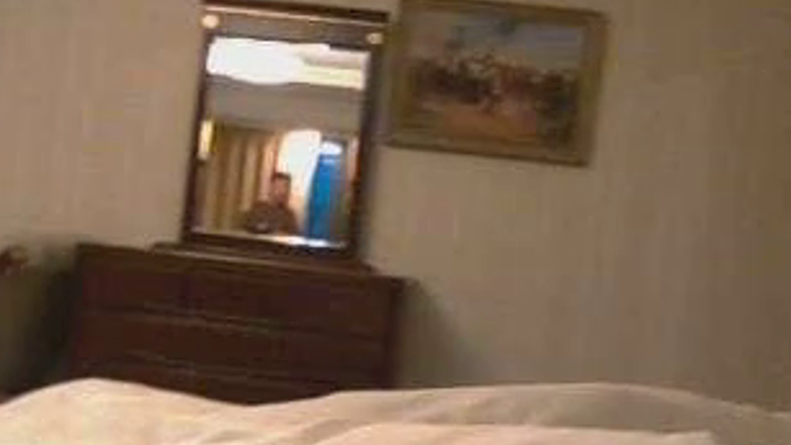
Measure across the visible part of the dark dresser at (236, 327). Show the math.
Physical span ≈ 108.9 cm
Edges: (74, 312), (395, 342)
Span in the image = sqrt((395 - 74)^2 + (342 - 312)^2) = 322 px
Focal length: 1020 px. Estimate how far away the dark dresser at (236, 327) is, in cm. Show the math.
Depth = focal length * physical span / span in the image = 1020 * 108.9 / 322 = 345.0 cm
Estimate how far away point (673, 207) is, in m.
3.85
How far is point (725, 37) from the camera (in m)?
3.86
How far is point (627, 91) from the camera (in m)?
3.86
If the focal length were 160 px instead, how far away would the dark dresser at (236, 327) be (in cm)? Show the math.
Depth = focal length * physical span / span in the image = 160 * 108.9 / 322 = 54.1 cm
